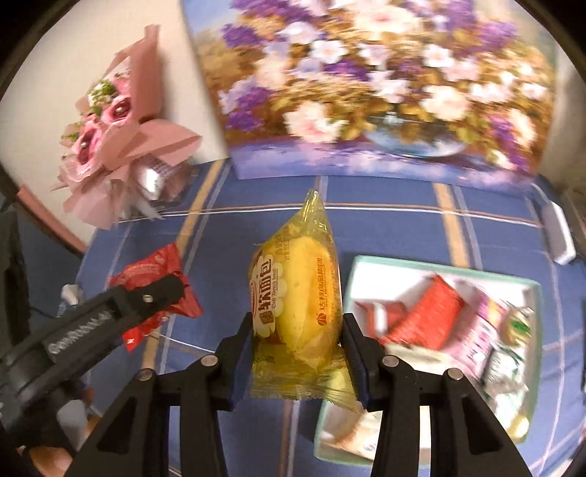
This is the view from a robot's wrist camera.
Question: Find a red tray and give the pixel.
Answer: No red tray in view.

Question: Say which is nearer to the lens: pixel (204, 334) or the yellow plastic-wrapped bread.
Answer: The yellow plastic-wrapped bread.

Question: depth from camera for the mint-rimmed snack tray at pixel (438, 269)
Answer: ~23.3 centimeters.

